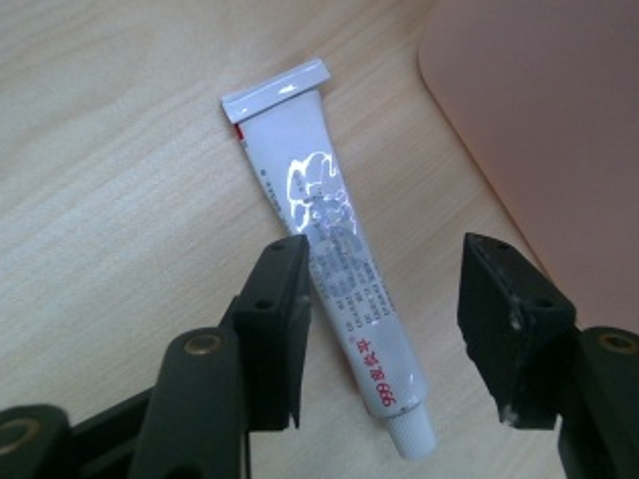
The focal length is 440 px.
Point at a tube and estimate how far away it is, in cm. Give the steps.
Location: (340, 243)
Opposite edges: (271, 79), (424, 456)
Span in pixels = sqrt((424 - 271)^2 + (456 - 79)^2) = 407 px
Real span ≈ 12.5 cm
Depth = focal length * real span / span in pixels = 440 * 12.5 / 407 = 13.5 cm
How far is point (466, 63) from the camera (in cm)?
13.3
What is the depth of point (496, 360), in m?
0.083
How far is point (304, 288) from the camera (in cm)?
9.1
